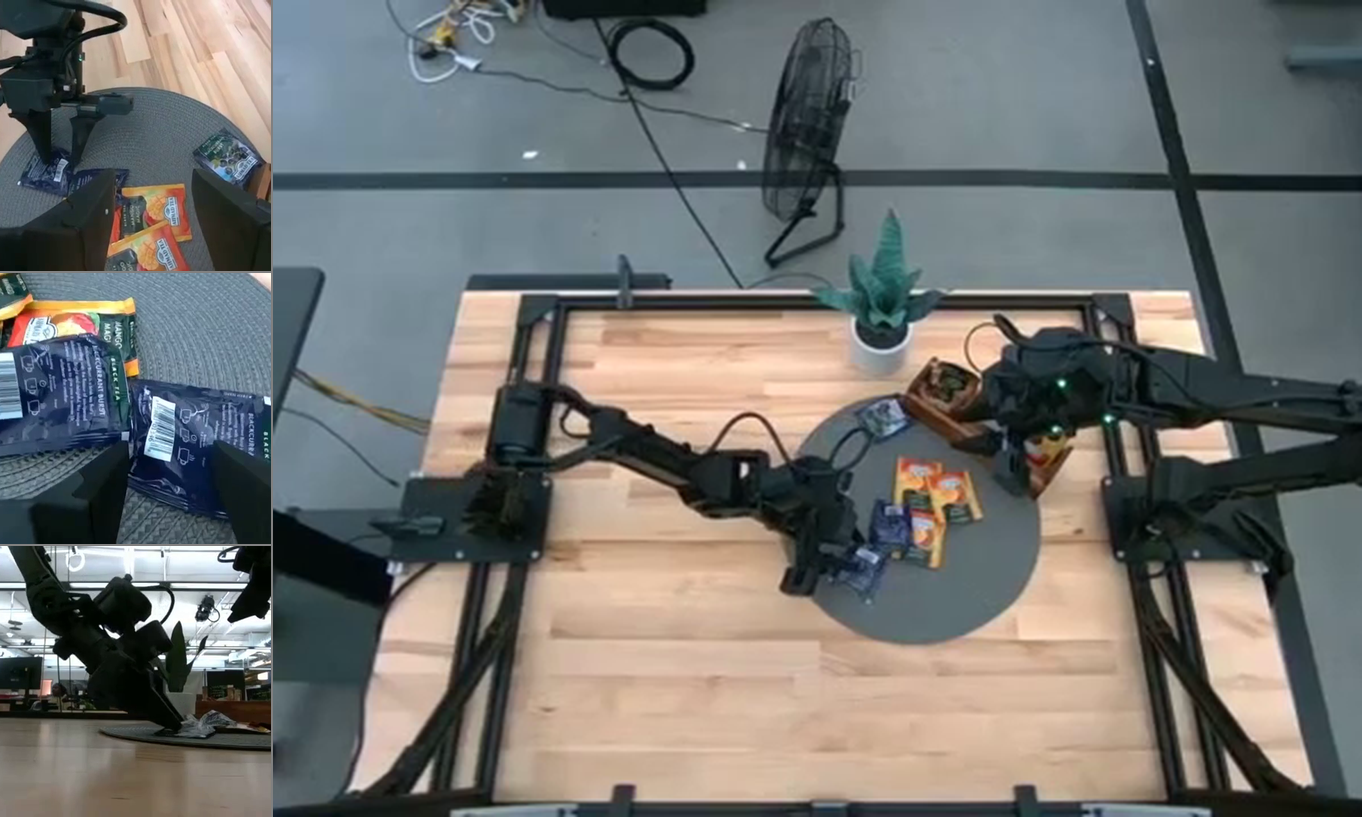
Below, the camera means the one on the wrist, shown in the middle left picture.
### how far away is the dark blue sachet at (199, 442) from the camera in this shot
(Unit: m) Just the number.
0.11

### Who is nearer to the camera, the point at (242, 369) or the point at (129, 435)?
point at (129, 435)

### Is the point at (216, 489) nearer than 0.07 m to the camera or not? Answer yes or no.
no

### depth of the point at (95, 511)
(Unit: m) Just the number.
0.06

### Which one is farther, camera-wise: the point at (206, 378) or the point at (183, 482)?
point at (206, 378)

### Please tell me the depth of the point at (24, 410) as seen from the camera. (Unit: m) Just the number.
0.12

